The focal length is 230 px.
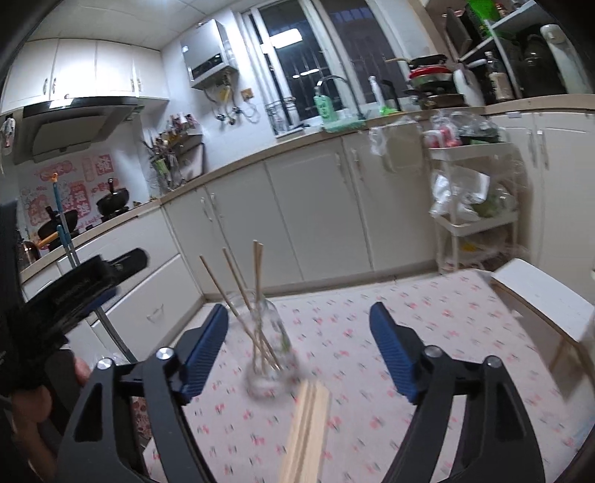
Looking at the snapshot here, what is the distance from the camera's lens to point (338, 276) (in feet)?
3.917

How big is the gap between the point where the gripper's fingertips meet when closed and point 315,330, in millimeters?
255

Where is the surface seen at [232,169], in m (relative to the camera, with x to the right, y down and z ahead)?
(-0.340, -0.410, 1.092)

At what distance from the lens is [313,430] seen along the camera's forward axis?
0.198m

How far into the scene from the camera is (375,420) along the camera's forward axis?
18.8 cm

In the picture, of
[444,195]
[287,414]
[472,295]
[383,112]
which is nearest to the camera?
[287,414]

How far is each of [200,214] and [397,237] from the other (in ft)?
3.571

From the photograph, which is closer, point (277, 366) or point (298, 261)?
point (277, 366)

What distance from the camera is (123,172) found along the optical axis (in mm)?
1512

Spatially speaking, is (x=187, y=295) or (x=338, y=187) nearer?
(x=338, y=187)

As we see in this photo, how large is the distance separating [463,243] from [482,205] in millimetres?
196

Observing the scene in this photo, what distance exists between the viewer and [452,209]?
685 millimetres

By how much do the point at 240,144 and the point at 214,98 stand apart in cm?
49.7

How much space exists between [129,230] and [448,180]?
154.7 centimetres

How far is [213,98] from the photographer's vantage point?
1.491 meters

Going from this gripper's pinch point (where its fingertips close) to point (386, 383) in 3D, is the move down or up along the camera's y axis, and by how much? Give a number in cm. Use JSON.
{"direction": "down", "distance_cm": 12.7}

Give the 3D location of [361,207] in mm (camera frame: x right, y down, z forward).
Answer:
(284, -190, 1014)

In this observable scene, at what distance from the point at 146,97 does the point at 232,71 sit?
75.4cm

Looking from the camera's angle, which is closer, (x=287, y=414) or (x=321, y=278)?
(x=287, y=414)

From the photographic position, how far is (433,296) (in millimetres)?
328

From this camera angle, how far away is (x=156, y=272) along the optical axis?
1193 millimetres

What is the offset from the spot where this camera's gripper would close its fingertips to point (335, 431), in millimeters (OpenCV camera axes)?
(39, 163, 61)

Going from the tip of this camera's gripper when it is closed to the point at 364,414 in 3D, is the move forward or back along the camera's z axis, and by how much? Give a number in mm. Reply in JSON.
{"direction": "forward", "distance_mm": 70}

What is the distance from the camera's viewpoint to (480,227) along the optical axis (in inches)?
26.08

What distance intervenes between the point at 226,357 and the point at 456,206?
0.837 metres

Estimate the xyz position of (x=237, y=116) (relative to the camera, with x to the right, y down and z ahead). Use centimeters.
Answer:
(-49.0, -104.9, 153.8)

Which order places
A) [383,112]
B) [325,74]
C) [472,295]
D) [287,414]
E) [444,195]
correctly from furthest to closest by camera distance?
[325,74] → [383,112] → [444,195] → [472,295] → [287,414]
